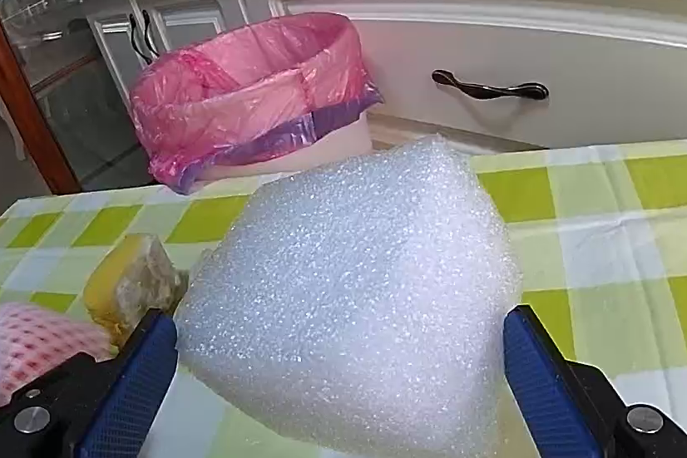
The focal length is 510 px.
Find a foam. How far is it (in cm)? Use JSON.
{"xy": [348, 310], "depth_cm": 10.4}
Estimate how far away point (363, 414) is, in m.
0.100
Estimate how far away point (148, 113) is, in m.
0.444
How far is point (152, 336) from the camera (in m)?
0.105
